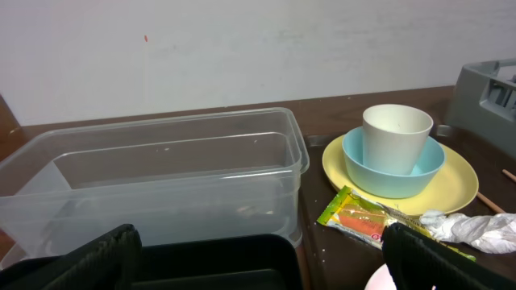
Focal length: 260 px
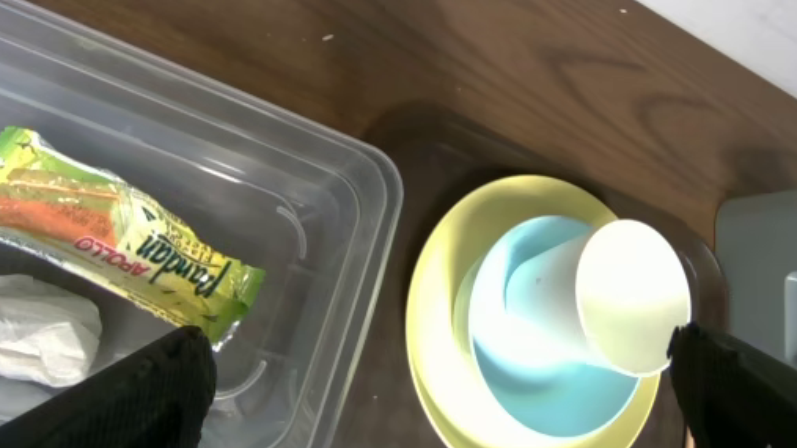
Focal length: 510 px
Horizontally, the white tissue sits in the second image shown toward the left.
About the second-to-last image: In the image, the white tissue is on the right.
